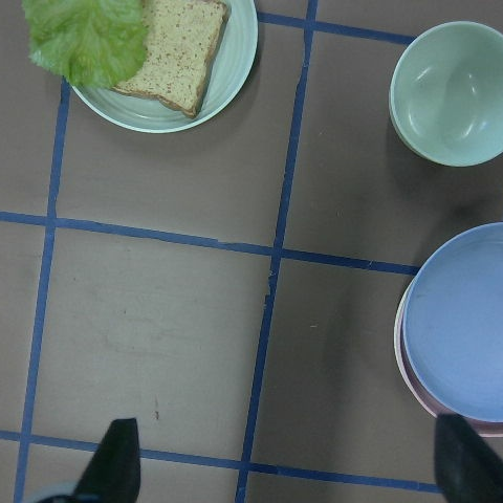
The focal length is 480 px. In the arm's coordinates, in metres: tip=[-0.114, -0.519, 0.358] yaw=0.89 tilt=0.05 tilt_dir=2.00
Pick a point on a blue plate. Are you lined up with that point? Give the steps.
Blue plate: at (490, 324)
Where the gripper would land: (250, 284)
Offset right in the image: about 0.261 m
Offset up in the image: about -0.044 m
Image right, in the arm's axes = (cos(yaw), sin(yaw)) = (cos(0.89), sin(0.89)) = (0.629, 0.777)
Image up, in the arm's axes = (-sin(yaw), cos(yaw)) = (-0.777, 0.629)
Move = offset right * image right + offset up * image up = 0.261 * (0.629, 0.777) + (-0.044) * (-0.777, 0.629) = (0.198, 0.175) m
Goal = tip + move = (-0.114, -0.519) + (0.198, 0.175) = (0.084, -0.344) m
Length of the move = sqrt(0.198^2 + 0.175^2) = 0.264 m
Lined up (within 0.02 m)? 0.264 >= 0.02, so no
